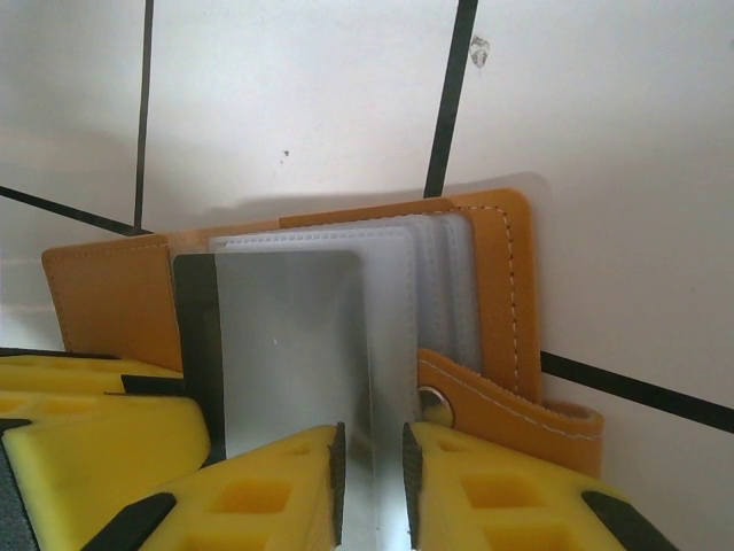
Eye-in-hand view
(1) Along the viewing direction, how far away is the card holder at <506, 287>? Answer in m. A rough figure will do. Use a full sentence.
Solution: Relative to the camera, the card holder at <506, 287> sits at a depth of 0.09m.
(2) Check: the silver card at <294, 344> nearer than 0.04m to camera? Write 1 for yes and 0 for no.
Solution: 0
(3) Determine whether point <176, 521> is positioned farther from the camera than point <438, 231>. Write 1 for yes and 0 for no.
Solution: 0
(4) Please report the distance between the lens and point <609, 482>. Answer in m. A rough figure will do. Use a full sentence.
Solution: The camera sees point <609, 482> at a depth of 0.08m.
